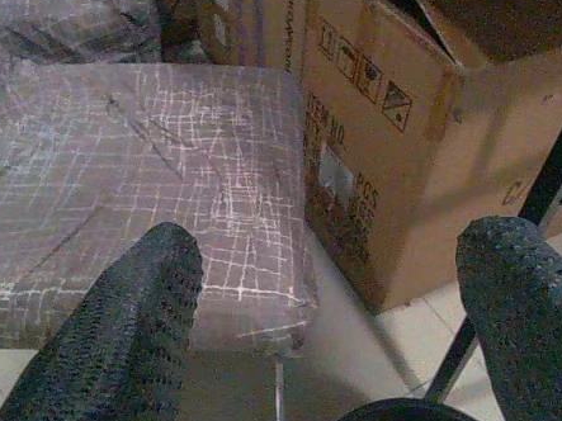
Ranking the point at (261,339) and the point at (79,0) by distance from the camera, which comes out farther?
Answer: the point at (79,0)
How far is the point at (248,165) from me, looking through this camera, in centimeters?
Answer: 56.9 centimetres
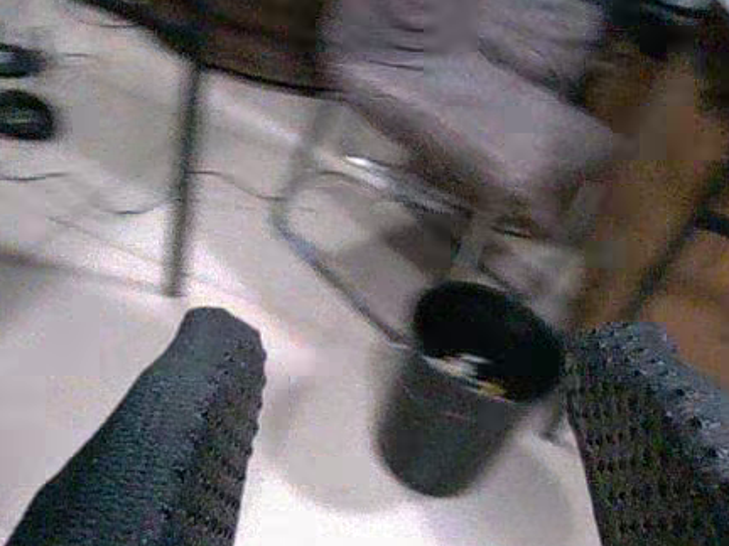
How far is the point at (542,444) from me, looking through this camera, in centimeters?
Answer: 119.9 centimetres
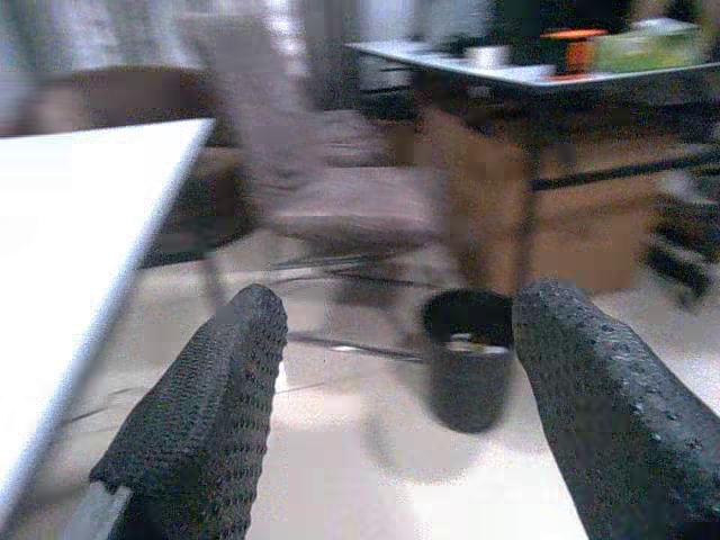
How far is the point at (479,441) from me, looking through this camera, in centimeters?
Answer: 103.5 centimetres
